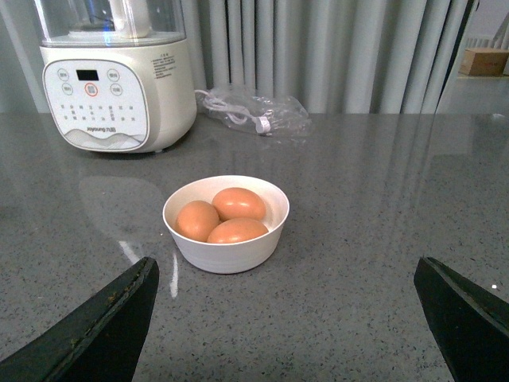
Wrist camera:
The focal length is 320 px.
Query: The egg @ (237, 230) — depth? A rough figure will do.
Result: That's 27 centimeters.
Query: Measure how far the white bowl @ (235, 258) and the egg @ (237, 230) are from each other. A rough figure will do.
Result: Roughly 2 centimeters in a straight line.
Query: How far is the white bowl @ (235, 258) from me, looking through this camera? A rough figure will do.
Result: Close to 26 centimeters.
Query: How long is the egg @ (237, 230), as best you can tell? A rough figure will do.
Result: I'd put the egg @ (237, 230) at 5 centimeters.
